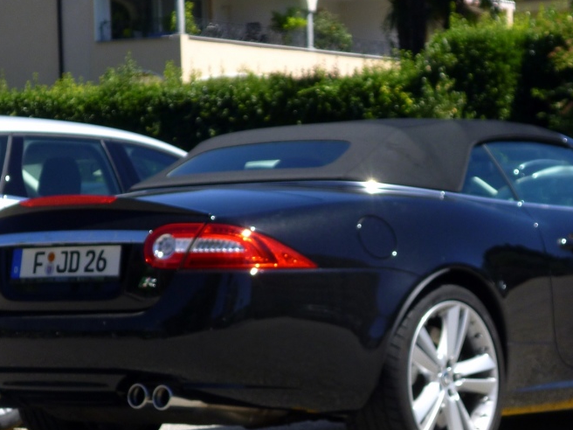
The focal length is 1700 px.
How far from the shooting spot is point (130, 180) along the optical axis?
906cm

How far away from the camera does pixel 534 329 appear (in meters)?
6.51

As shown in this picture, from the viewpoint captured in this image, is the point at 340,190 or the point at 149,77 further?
the point at 149,77

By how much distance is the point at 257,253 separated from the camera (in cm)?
579

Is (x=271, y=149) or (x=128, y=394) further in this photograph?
(x=271, y=149)

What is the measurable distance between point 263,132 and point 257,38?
131 ft

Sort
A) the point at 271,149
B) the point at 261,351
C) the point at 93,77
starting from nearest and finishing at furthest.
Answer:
the point at 261,351
the point at 271,149
the point at 93,77

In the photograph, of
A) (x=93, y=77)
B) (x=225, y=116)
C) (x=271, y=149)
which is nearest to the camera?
(x=271, y=149)

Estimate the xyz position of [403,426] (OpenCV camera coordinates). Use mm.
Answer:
(413, 741, 5962)

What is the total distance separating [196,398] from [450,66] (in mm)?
27119

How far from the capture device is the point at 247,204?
19.7ft

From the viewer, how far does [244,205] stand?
5973mm

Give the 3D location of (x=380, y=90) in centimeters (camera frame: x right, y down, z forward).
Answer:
(183, -242, 3317)

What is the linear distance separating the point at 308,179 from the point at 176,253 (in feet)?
2.86

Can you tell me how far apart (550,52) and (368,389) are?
26.8 metres

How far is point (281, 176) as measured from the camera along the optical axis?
6586 mm

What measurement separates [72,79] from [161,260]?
3531cm

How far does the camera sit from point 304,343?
19.1ft

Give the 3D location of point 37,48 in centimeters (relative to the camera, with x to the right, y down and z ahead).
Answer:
(-668, -447, 4627)

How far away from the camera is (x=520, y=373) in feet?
21.2

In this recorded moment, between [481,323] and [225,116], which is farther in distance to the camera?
[225,116]

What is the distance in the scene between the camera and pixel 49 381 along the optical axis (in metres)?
6.02

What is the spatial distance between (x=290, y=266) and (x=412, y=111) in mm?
26947
